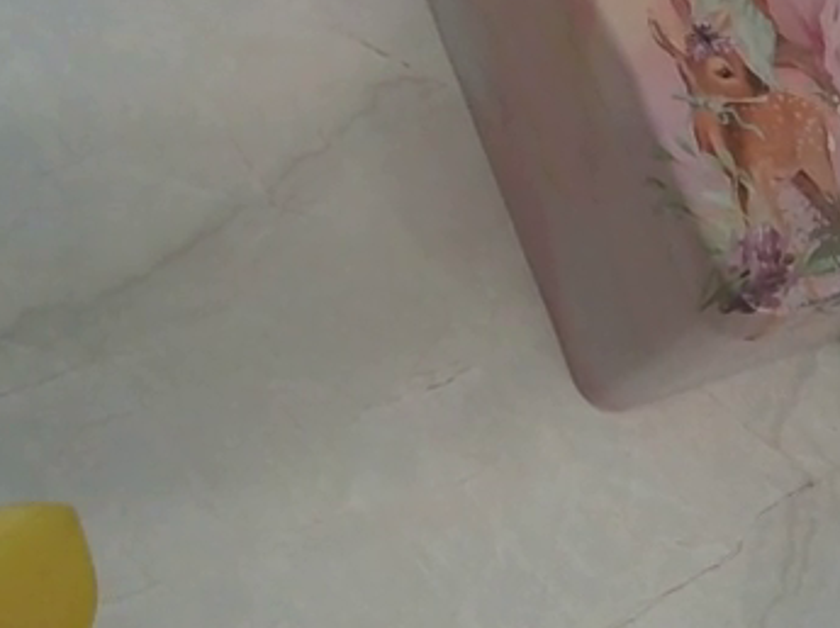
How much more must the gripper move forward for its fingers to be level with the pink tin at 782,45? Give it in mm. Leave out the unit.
193
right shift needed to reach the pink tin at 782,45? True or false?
True.
